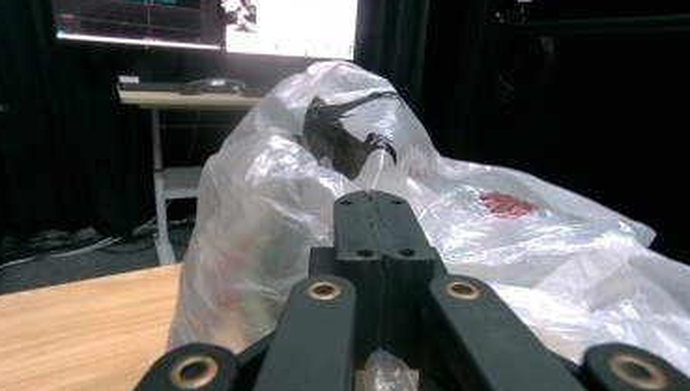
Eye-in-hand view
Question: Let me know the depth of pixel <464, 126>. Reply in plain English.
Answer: From where the picture was taken, pixel <464, 126> is about 155.5 cm away.

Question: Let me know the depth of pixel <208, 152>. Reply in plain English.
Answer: From where the picture was taken, pixel <208, 152> is about 198.5 cm away.

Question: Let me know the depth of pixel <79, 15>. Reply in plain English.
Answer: From where the picture was taken, pixel <79, 15> is about 143.0 cm away.

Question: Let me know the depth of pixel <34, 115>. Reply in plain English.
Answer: From where the picture was taken, pixel <34, 115> is about 165.7 cm away.

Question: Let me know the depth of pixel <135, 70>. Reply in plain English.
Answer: From where the picture was taken, pixel <135, 70> is about 167.0 cm away.

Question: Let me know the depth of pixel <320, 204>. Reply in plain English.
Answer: From where the picture was taken, pixel <320, 204> is about 13.4 cm away.

